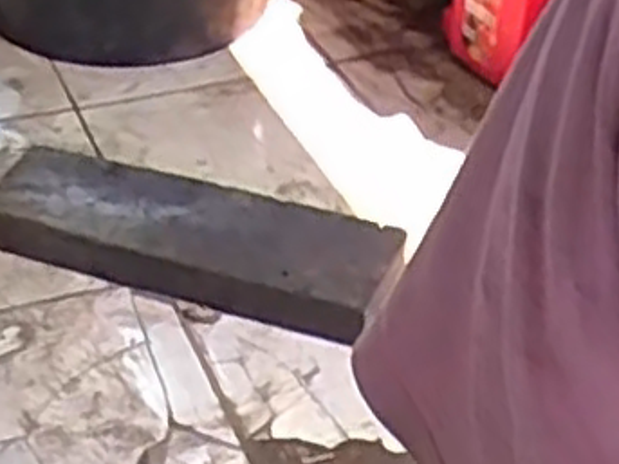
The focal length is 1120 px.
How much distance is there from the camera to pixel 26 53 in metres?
1.604

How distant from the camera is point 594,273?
0.289 m

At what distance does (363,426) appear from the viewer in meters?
1.147

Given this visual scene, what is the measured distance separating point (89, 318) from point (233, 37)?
635mm

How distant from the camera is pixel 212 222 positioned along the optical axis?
1.311 metres

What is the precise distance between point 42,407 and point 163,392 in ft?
0.413

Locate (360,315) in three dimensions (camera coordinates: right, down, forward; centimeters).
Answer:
(5.6, 9.3, 125.4)

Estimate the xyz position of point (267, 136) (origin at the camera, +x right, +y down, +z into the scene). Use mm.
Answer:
(-59, -133, 1572)

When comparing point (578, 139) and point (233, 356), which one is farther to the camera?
point (233, 356)

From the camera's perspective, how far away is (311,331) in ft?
4.068

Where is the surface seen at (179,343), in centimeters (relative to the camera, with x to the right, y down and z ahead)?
(-14.7, 12.6, 125.0)

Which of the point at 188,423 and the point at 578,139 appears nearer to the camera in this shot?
the point at 578,139

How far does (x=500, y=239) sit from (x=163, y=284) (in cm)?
95.5

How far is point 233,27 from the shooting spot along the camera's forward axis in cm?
170.6

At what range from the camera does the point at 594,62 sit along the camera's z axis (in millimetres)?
278

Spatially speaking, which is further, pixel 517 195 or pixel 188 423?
pixel 188 423

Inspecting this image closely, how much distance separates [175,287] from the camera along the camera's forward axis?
125.5 cm

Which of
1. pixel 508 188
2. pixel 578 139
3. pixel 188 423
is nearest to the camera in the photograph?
pixel 578 139

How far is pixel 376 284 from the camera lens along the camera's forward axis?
49.76 inches

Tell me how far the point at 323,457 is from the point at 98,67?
75.4 cm

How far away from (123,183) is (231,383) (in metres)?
0.290

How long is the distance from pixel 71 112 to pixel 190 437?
625mm

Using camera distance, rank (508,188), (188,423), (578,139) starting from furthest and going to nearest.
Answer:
(188,423)
(508,188)
(578,139)
